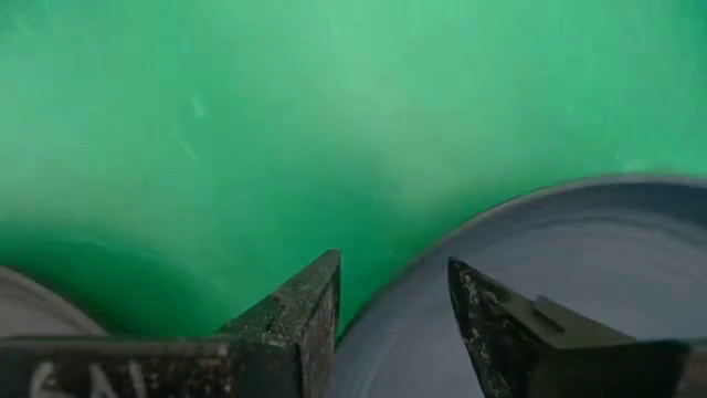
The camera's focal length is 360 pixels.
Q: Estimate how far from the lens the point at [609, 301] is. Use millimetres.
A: 119 millimetres
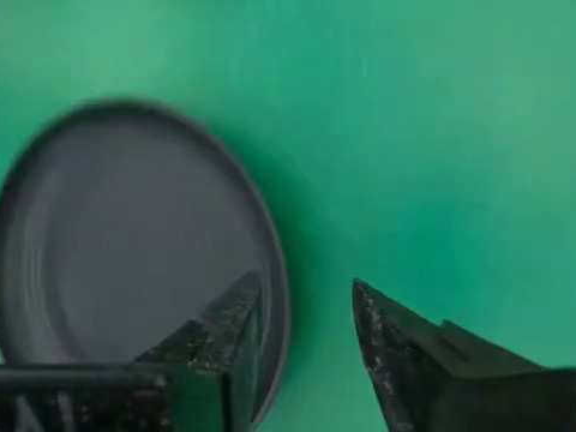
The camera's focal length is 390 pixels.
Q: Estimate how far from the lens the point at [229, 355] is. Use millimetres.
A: 61 millimetres
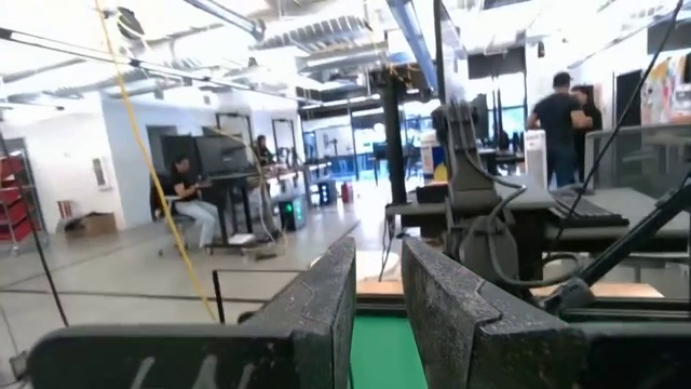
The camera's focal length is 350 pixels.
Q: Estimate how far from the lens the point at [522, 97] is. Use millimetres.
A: 4922 millimetres
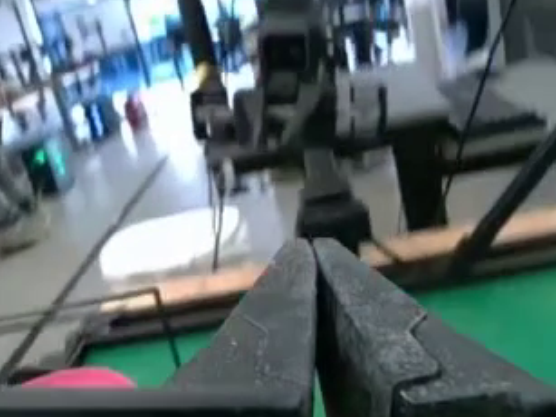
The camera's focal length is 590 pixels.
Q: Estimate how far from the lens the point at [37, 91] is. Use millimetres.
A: 4984 millimetres
